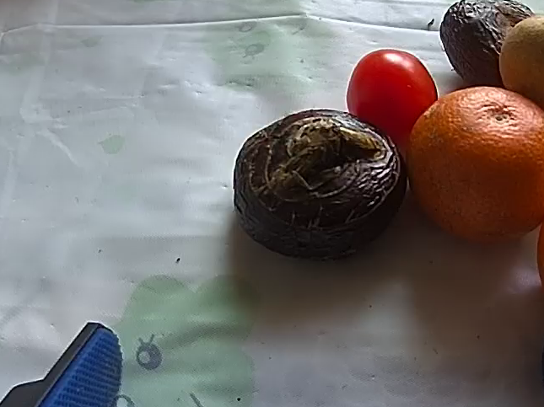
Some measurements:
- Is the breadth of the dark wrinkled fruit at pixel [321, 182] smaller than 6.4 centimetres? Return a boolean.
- true
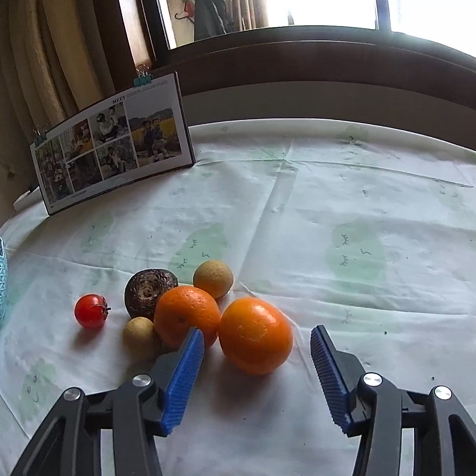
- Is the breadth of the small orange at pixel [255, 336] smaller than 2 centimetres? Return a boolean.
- false
